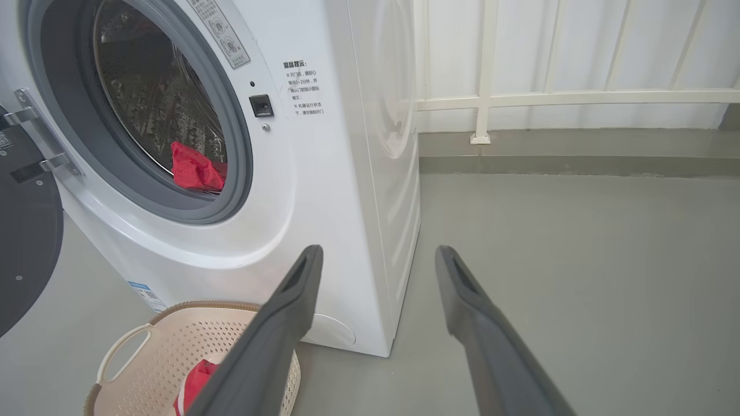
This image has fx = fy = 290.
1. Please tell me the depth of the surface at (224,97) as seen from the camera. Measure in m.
~0.293 meters
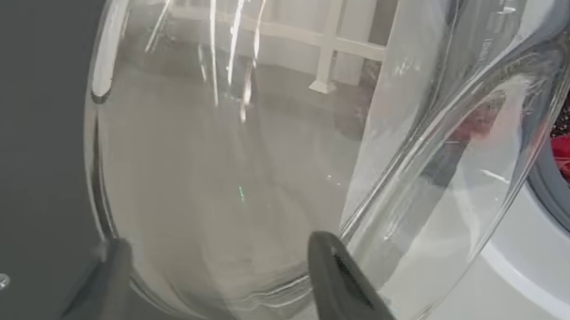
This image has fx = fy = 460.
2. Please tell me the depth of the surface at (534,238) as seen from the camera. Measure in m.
~0.495 meters
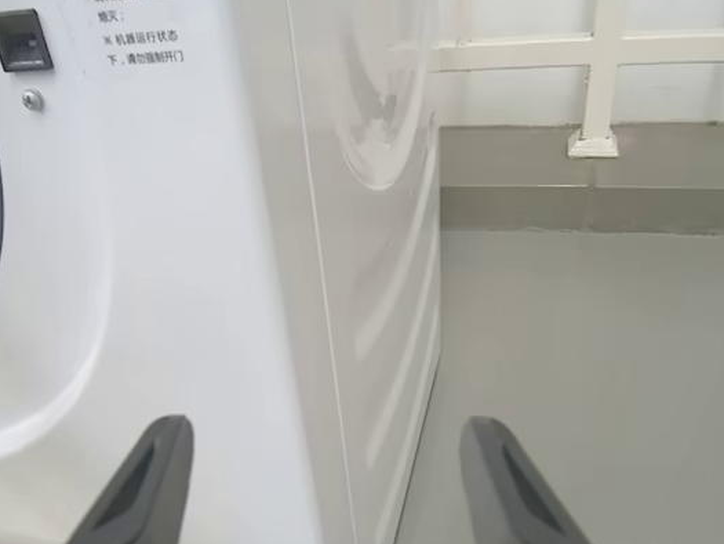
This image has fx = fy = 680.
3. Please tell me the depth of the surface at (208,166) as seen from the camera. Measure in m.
~0.239 meters
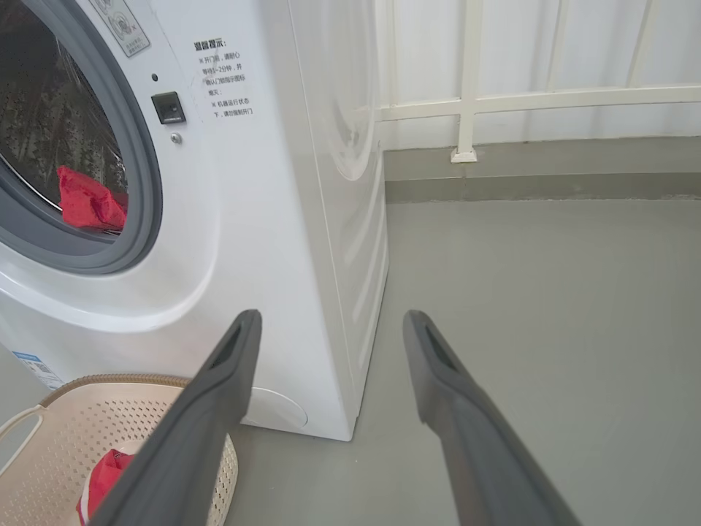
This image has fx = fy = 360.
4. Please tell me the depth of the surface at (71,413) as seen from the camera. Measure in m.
~0.467 meters
